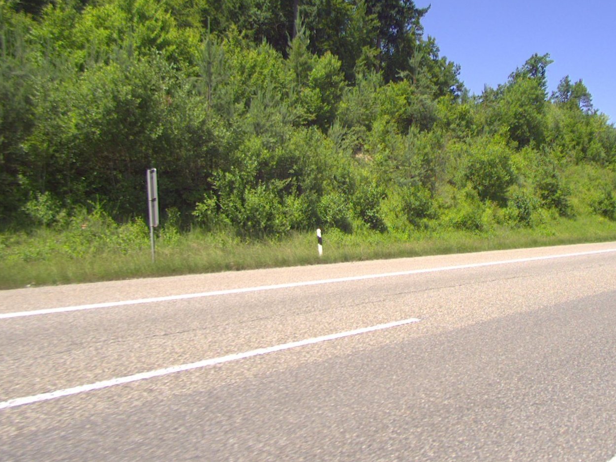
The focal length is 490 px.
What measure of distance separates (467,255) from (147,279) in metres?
11.4

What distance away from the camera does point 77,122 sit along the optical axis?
49.4ft

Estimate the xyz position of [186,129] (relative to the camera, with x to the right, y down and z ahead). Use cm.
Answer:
(-439, -357, 1792)

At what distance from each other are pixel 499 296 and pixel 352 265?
19.0ft

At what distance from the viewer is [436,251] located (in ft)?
60.1

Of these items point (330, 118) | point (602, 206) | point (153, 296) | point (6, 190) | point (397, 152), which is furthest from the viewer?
point (602, 206)

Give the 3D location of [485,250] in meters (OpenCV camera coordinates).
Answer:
(7.35, 0.78, 19.85)

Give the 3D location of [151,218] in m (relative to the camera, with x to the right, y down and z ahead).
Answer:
(-4.25, -0.34, 13.56)

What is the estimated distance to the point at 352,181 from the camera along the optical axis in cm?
2212

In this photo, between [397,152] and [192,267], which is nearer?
[192,267]

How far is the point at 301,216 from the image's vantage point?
19.7 m

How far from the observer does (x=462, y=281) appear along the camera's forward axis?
10.7m

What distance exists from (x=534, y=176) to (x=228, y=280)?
32603 millimetres

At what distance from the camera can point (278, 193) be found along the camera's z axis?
20200 millimetres

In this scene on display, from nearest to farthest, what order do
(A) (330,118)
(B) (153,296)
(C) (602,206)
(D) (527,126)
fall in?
(B) (153,296) < (A) (330,118) < (C) (602,206) < (D) (527,126)

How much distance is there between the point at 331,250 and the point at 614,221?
34235mm

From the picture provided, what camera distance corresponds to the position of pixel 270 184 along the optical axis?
19.3 meters

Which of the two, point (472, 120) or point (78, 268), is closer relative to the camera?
point (78, 268)

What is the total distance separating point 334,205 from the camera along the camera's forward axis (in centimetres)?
2073

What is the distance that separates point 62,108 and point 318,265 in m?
9.46

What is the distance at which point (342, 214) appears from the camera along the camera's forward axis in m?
20.9

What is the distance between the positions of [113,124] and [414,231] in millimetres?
14274

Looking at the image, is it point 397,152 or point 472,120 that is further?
point 472,120
